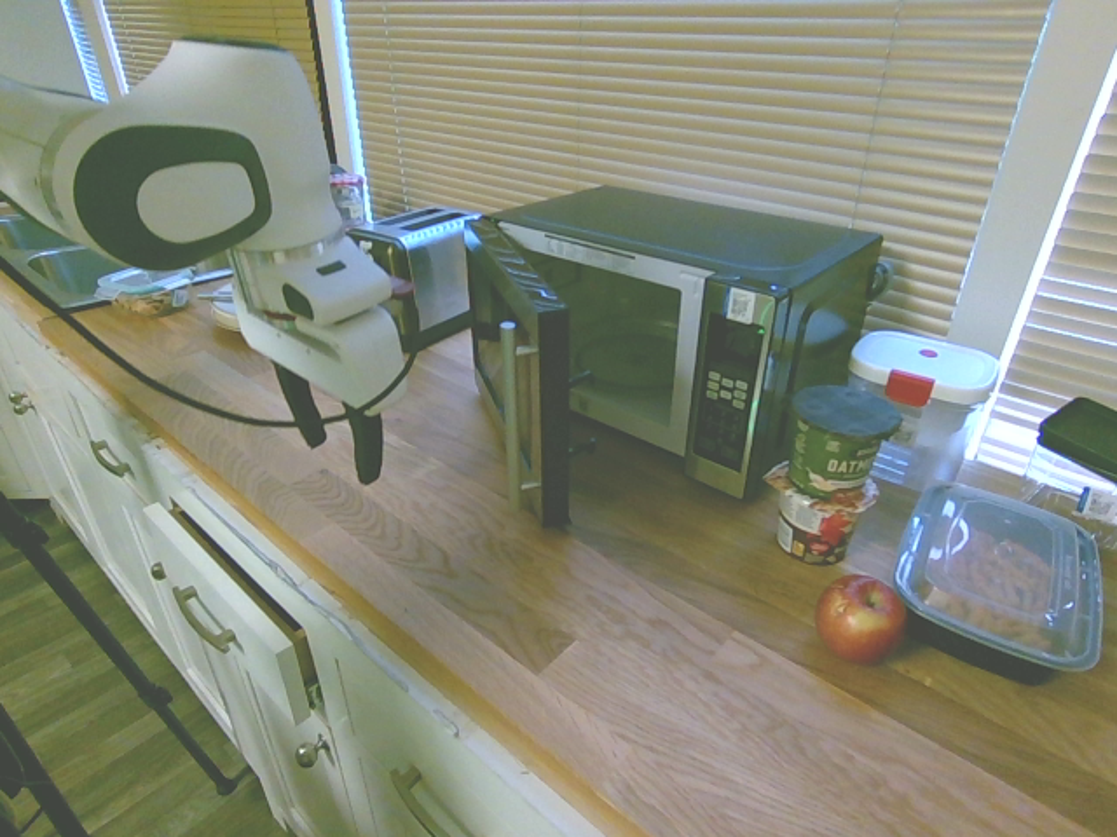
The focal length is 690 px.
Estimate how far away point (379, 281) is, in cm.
50.0
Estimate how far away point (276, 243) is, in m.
0.482
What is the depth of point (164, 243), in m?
0.407
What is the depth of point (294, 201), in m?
0.475
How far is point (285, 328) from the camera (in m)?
0.561
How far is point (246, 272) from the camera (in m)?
0.497
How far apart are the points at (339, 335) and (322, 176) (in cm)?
11.3
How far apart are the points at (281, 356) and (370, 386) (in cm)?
12.6
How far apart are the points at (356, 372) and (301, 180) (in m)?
0.136
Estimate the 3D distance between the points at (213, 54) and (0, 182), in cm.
16.4
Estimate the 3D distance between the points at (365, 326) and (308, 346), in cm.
7.2
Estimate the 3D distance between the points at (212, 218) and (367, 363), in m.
0.136
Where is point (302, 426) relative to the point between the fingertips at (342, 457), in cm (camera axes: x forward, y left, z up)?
0.3, 3.8, 2.9
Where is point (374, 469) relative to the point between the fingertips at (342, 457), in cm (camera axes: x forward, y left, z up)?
-3.2, -3.8, -0.9
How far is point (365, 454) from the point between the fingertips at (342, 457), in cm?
6.3
